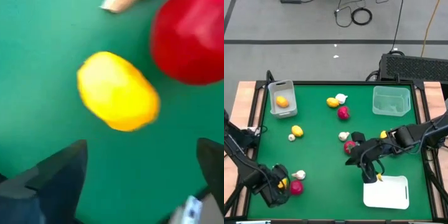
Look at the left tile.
Work out how far the yellow lemon at <117, 90> is from the camera's viewpoint. About 0.145 meters
I'm about to grab the yellow lemon at <117, 90>. How wide is it? About 0.048 meters
How much does the yellow lemon at <117, 90> measure along its longest side? About 0.070 meters
